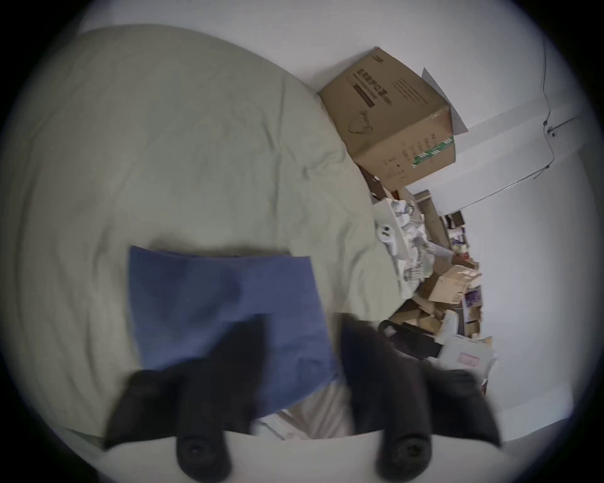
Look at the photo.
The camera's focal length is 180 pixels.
- How far off is the spot at pixel x=363, y=292 from whoever took this picture?
a) 0.383 metres b) 0.660 metres
- a
- Identify the one closer to the camera: the blue short-sleeved shirt at x=212, y=304 or the spot at pixel x=425, y=284.
a) the spot at pixel x=425, y=284 b) the blue short-sleeved shirt at x=212, y=304
- b
- Depth reading at the spot at pixel x=209, y=170?
a) 0.119 metres b) 0.035 metres c) 0.065 metres d) 0.219 metres
- d
- What's the depth of the spot at pixel x=167, y=323 in this frame?
a) 0.188 metres b) 0.104 metres
- b
- What distance is the spot at pixel x=430, y=298 from the camera at?
a) 4.016 metres b) 2.026 metres c) 0.516 metres d) 1.022 metres
- d
